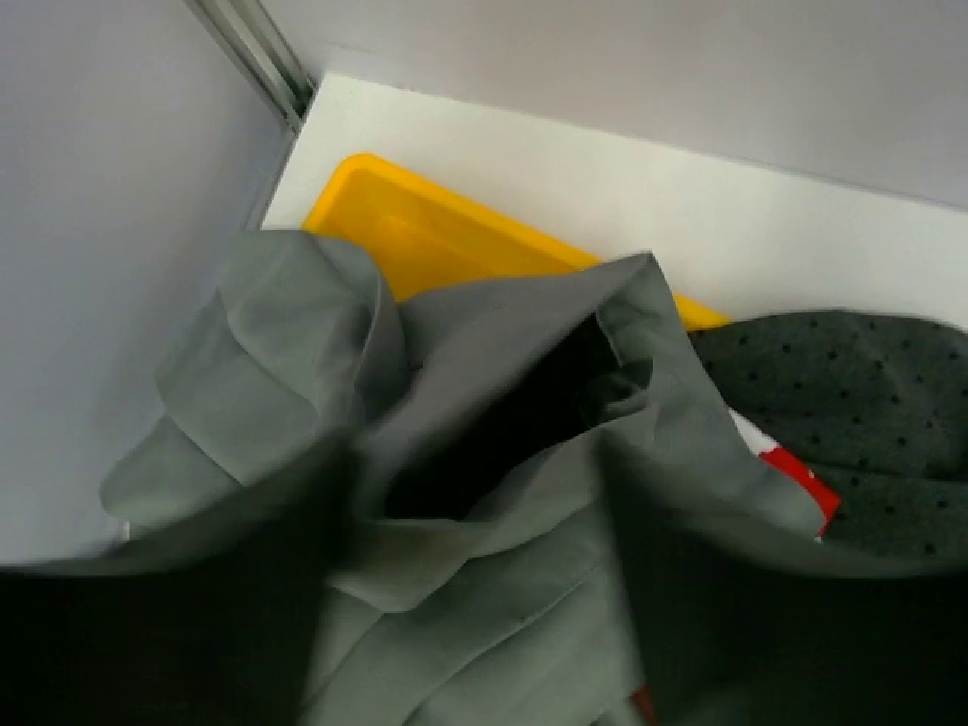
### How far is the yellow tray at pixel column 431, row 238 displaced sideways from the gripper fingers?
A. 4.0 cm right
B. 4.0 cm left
B.

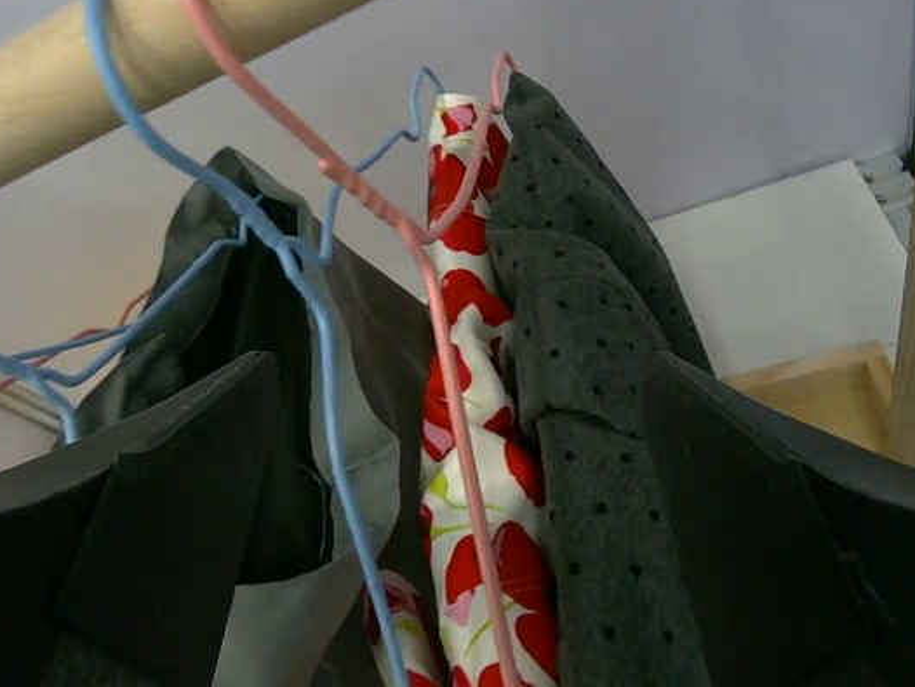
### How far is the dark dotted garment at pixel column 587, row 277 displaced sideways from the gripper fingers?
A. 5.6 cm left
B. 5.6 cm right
B.

